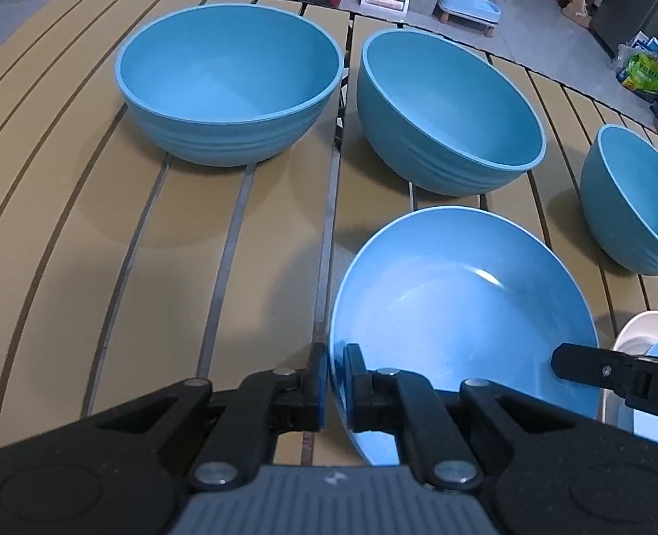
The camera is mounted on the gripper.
> Point to a blue plate, then give the depth in cm.
(460, 304), 20.1 centimetres
> Locate the table and estimate the distance from the camera (cm).
(66, 217), 23.3 centimetres
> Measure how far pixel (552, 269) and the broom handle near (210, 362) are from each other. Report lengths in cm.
No broom handle in view, so I can't say.
> what is distance of pixel (527, 52) to the camera
Report lengths in cm.
159.9 centimetres.
